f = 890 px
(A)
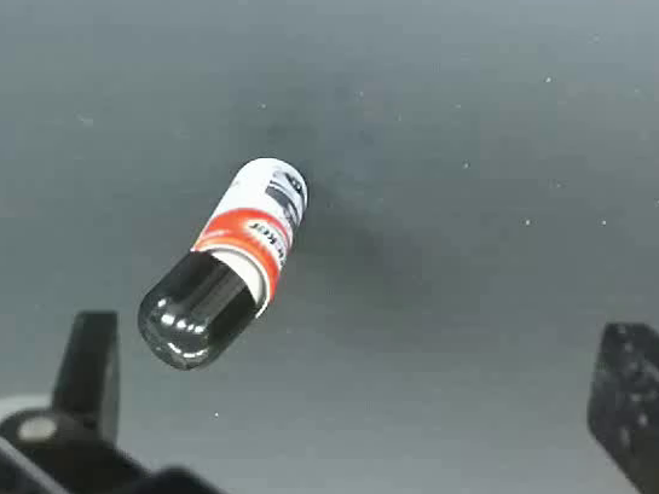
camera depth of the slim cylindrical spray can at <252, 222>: 0.514 metres
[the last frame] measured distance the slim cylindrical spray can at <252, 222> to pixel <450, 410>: 0.257 metres
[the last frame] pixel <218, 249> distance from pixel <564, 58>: 0.245 metres
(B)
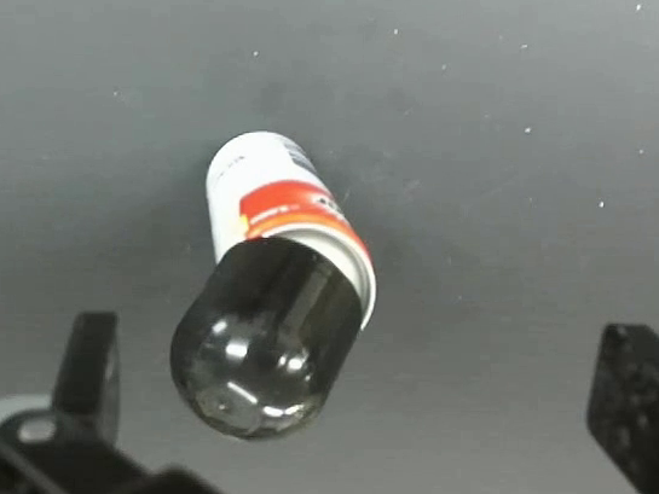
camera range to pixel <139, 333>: 0.454 metres
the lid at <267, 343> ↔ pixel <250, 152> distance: 0.150 metres
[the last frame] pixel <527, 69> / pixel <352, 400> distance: 0.193 metres
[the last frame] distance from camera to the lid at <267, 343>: 0.266 metres
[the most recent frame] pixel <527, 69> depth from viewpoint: 0.443 metres
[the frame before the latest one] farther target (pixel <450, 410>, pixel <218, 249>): Pixel <450, 410>
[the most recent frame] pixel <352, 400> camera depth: 0.490 metres
